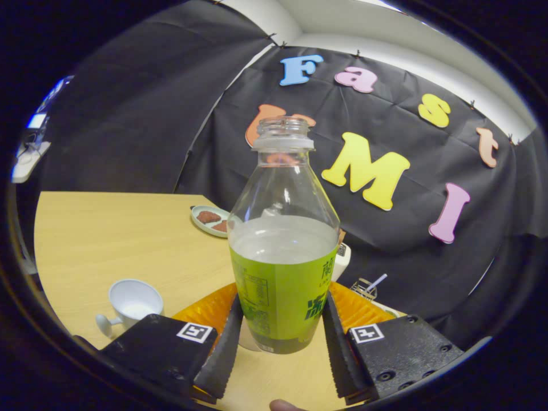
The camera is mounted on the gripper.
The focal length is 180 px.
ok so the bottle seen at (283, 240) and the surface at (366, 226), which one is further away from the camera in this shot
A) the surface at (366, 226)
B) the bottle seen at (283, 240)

A

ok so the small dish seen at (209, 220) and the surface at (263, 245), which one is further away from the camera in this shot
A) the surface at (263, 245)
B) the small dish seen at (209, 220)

B

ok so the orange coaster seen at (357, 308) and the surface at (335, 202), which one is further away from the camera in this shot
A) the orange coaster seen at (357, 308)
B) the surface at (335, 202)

B

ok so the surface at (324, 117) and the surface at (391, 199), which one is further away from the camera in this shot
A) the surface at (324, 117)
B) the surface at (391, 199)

A

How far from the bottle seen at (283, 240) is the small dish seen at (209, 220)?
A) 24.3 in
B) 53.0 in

A

